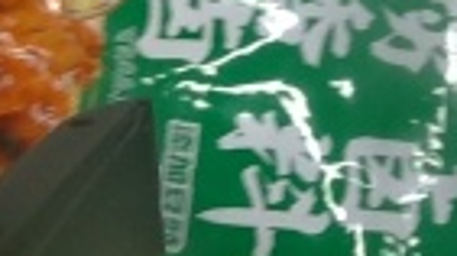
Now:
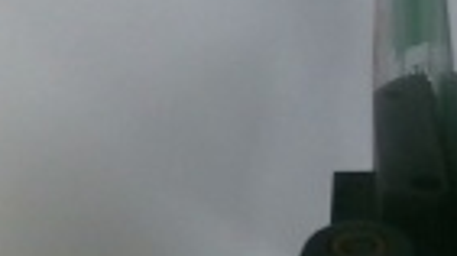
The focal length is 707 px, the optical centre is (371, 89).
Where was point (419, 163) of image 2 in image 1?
on the gripper
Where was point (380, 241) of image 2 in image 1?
on the gripper
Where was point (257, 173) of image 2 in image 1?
out of view
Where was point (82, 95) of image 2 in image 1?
out of view
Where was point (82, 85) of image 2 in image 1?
out of view
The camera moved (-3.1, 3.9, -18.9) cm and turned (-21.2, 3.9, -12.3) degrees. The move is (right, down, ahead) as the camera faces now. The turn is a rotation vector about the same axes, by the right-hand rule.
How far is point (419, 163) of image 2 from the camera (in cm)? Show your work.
Same point in image 1: it moves with the camera, so can't triangulate
Depth ~ 8.9 cm
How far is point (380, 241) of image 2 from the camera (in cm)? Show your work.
Same point in image 1: it moves with the camera, so can't triangulate
Depth ~ 7.5 cm
